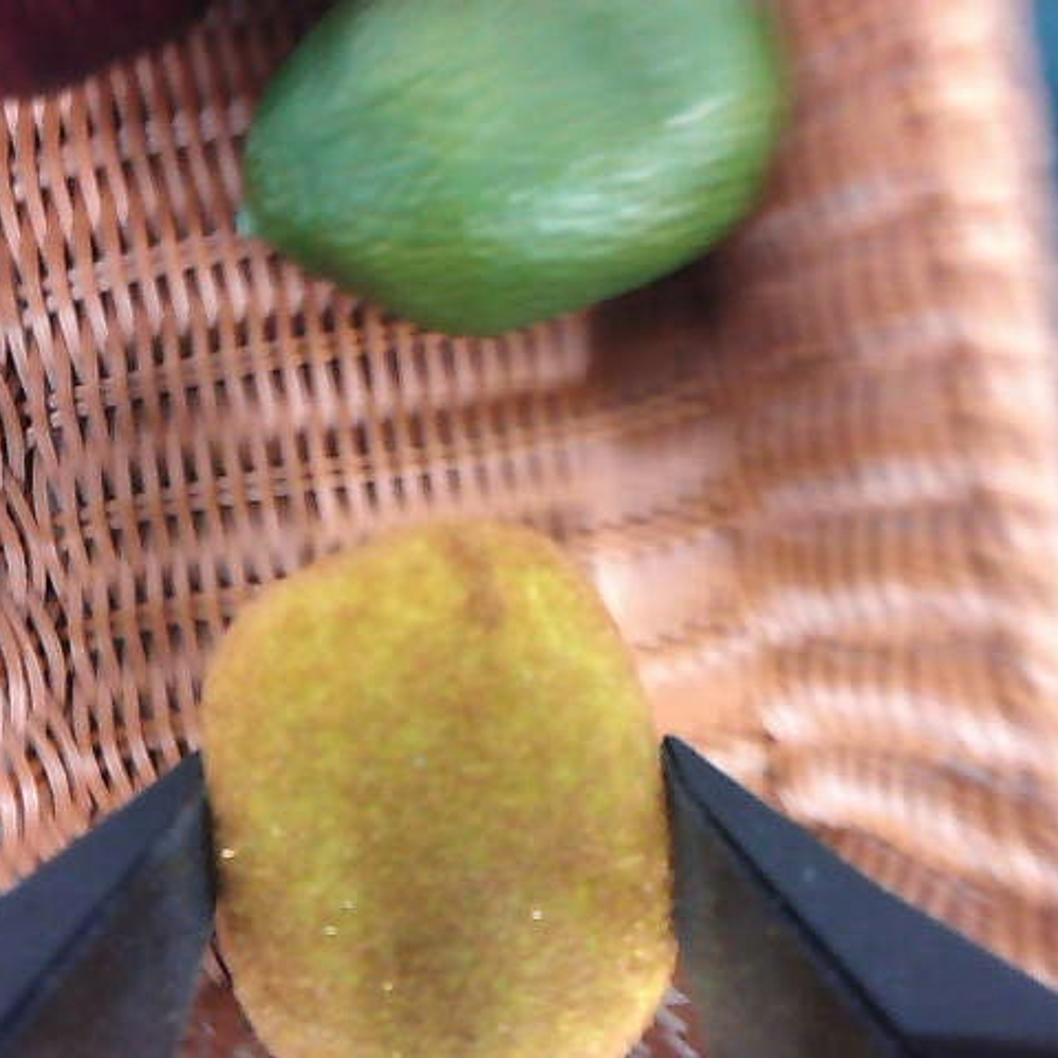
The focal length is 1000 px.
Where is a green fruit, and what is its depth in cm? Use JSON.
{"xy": [516, 155], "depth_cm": 13.6}
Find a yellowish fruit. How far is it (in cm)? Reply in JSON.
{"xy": [439, 796], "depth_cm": 9.8}
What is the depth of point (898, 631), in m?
0.153
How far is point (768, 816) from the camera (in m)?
0.100
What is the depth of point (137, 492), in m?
0.189
